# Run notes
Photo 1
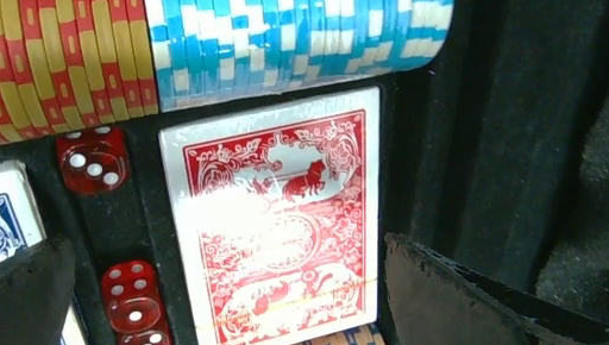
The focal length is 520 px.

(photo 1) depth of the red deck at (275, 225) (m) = 0.164
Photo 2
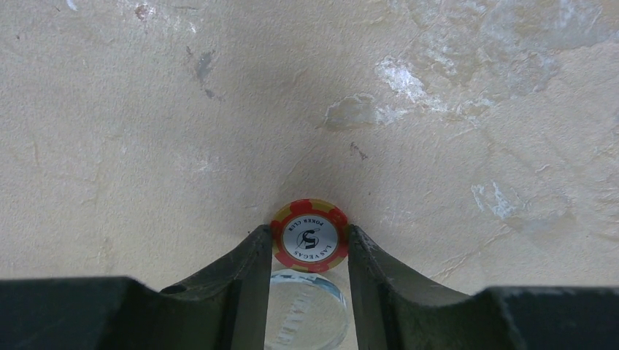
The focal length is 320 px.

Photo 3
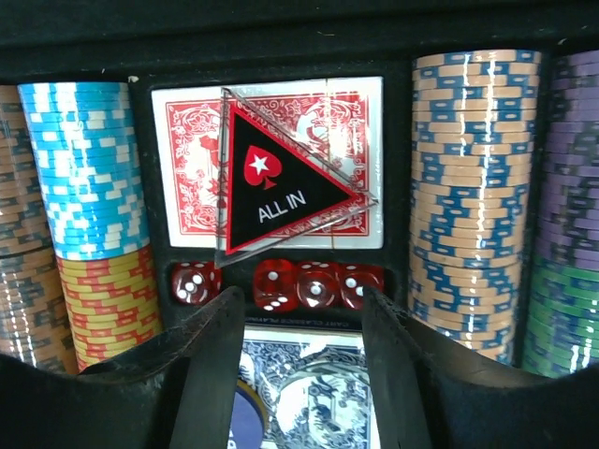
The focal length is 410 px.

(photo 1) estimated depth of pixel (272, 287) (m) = 0.175
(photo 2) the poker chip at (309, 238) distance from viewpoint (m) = 0.148
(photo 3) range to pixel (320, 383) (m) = 0.172
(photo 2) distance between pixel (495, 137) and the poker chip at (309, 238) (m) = 0.092
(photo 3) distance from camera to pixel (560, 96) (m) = 0.127
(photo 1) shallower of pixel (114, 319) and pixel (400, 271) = pixel (400, 271)
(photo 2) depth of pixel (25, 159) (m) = 0.140
